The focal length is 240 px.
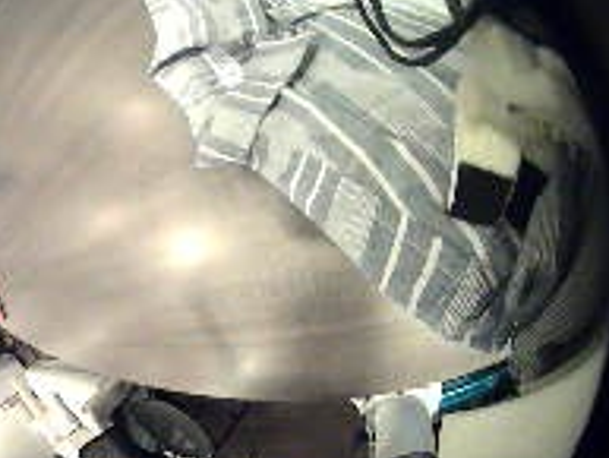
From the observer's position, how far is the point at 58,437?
781mm

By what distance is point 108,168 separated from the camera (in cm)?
21.6

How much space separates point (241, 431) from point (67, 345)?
1.63 m

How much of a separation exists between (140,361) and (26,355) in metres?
4.05

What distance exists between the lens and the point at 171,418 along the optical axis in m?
0.81

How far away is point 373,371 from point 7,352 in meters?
5.13

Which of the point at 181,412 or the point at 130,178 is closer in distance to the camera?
the point at 130,178

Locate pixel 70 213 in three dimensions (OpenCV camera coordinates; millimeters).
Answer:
(-328, -37, 230)

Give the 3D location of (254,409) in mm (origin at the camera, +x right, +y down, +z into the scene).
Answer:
(-228, 1174, 1285)

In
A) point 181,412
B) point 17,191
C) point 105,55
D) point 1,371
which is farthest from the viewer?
point 1,371

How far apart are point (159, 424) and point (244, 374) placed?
120.2 cm

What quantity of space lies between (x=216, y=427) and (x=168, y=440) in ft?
2.06

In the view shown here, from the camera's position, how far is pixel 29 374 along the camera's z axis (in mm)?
918

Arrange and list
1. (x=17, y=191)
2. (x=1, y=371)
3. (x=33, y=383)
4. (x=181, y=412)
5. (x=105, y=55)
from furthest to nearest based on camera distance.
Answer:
(x=1, y=371), (x=33, y=383), (x=181, y=412), (x=17, y=191), (x=105, y=55)

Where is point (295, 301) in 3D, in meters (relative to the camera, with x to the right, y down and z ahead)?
(-0.007, 0.072, 0.237)

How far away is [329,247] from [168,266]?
178 millimetres

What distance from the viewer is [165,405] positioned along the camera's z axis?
784mm

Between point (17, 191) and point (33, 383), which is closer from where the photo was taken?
point (17, 191)

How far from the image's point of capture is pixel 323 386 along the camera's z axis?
0.841 feet

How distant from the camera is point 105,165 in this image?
0.21m

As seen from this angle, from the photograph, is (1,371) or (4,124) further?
(1,371)

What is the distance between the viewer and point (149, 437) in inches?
32.74

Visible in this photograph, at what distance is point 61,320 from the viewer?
281 mm
